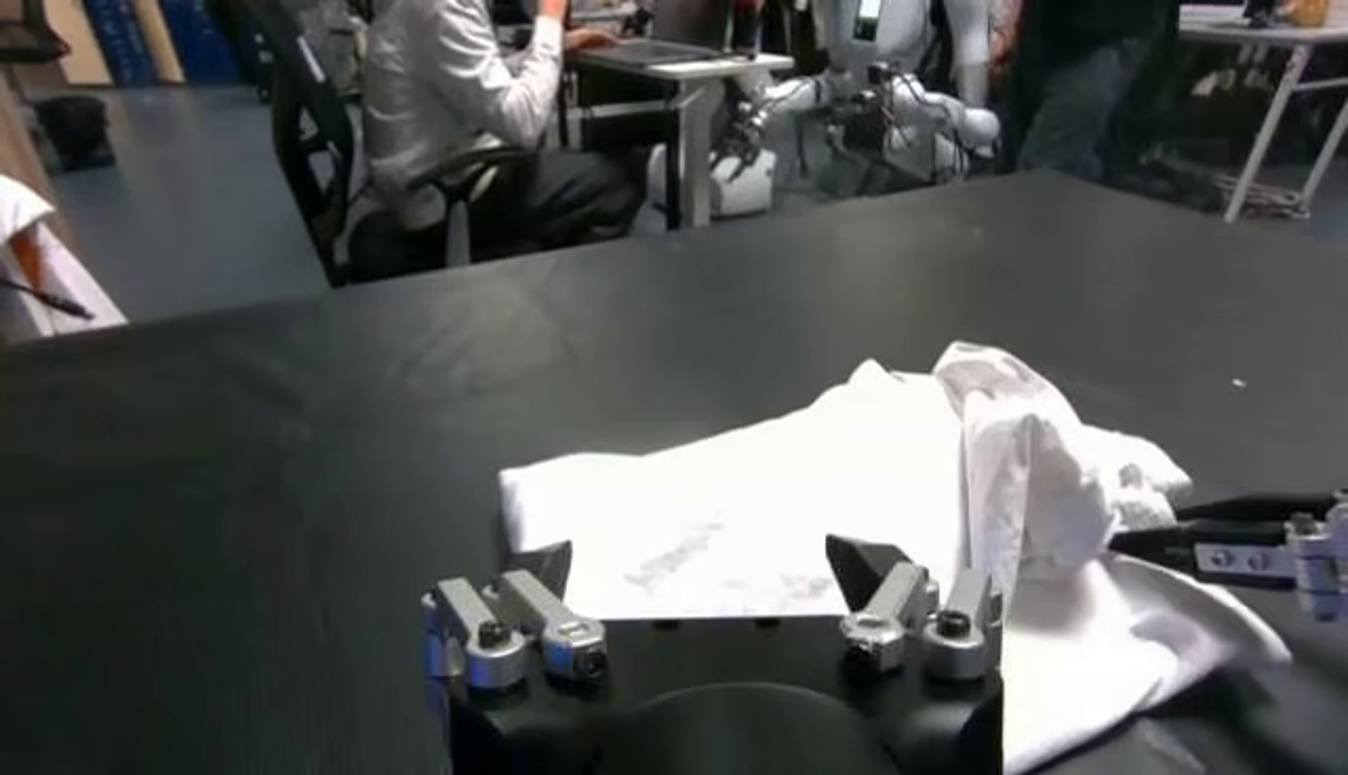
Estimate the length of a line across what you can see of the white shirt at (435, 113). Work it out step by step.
Real size ~ 40.2 cm
Edge pixels: (363, 113), (550, 113)
Apparent size = 550 - 363 = 187 px
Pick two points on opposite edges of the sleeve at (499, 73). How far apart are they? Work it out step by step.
Real size ~ 25.7 cm
Edge pixels: (428, 57), (557, 86)
Apparent size = sqrt((557 - 428)**2 + (86 - 57)**2) = 132 px
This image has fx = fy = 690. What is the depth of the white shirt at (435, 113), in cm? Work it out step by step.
Depth = focal length * real size / apparent size = 690 * 40.2 / 187 = 148.3 cm
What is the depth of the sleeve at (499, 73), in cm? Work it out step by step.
Depth = focal length * real size / apparent size = 690 * 25.7 / 132 = 134.3 cm
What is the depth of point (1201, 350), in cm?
47.0
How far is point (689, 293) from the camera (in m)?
0.55
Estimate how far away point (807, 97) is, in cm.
209.4
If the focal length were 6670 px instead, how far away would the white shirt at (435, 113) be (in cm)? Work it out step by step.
Depth = focal length * real size / apparent size = 6670 * 40.2 / 187 = 1433.9 cm
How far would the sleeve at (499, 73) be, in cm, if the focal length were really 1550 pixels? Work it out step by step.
Depth = focal length * real size / apparent size = 1550 * 25.7 / 132 = 301.8 cm
